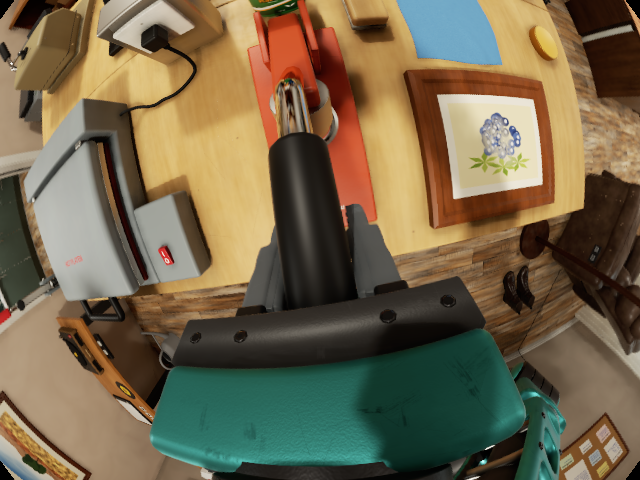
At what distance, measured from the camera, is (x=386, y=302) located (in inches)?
2.47

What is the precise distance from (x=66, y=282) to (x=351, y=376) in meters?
0.65

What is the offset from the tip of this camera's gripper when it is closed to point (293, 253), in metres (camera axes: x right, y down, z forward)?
(-0.011, 0.012, -0.067)

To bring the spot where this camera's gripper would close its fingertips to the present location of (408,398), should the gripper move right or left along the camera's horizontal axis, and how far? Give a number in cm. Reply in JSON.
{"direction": "right", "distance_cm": 1.7}

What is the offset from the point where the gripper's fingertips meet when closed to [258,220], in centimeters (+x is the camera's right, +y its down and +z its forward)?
(-9.7, -2.4, 20.1)

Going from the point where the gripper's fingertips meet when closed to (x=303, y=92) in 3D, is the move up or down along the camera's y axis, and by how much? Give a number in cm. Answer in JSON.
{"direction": "up", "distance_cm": 7.6}

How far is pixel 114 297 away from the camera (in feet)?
1.03

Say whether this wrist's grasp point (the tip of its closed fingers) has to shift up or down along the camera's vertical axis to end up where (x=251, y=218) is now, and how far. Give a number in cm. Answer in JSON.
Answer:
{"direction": "up", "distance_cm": 2.7}

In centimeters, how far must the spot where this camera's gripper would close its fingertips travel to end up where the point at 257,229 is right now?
22.9

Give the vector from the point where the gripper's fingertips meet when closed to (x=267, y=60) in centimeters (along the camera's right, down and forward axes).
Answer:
(-5.6, -18.1, 3.8)

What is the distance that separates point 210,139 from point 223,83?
0.303 ft

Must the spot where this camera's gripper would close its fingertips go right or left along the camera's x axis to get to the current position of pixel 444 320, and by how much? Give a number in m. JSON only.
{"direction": "right", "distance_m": 0.031}

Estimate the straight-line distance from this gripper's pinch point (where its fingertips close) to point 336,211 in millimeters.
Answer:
61

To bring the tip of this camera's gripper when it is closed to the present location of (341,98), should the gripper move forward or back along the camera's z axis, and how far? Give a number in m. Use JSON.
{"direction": "forward", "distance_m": 0.120}

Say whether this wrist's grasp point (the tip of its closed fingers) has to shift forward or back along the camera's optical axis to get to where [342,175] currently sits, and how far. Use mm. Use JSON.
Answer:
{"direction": "forward", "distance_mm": 156}

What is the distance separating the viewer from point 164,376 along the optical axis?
154.5cm

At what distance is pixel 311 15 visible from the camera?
0.24 meters

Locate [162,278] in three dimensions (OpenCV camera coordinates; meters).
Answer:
(-0.277, 0.068, 0.343)

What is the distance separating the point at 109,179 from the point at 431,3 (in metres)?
0.62

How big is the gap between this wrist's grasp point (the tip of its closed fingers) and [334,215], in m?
0.06
